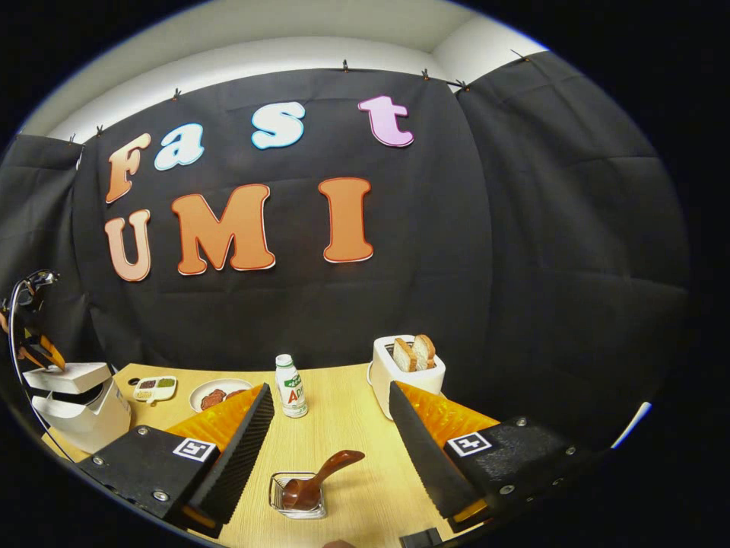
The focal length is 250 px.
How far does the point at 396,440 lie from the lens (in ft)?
1.278

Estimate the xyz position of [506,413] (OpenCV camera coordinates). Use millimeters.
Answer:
(546, 558, 638)

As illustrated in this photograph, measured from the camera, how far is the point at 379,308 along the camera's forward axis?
0.799m

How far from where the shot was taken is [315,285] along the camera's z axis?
751 mm

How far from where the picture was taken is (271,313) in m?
0.736

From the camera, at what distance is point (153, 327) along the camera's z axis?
0.652 m

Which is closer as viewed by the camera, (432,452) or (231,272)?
(432,452)

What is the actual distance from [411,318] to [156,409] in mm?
900

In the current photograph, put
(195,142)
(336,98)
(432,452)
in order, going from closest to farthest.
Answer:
(432,452) → (195,142) → (336,98)

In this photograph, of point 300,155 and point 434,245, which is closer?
point 300,155

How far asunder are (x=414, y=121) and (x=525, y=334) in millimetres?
924

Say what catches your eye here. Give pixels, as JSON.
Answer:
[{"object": "chopstick holder", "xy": [312, 513]}]

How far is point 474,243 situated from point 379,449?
77.8 centimetres

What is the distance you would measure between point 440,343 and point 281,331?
0.580m

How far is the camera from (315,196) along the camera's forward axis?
28.11 inches

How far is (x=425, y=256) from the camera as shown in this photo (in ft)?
2.639

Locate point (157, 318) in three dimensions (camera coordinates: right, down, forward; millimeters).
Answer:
(-772, 190, 653)

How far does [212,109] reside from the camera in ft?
1.918
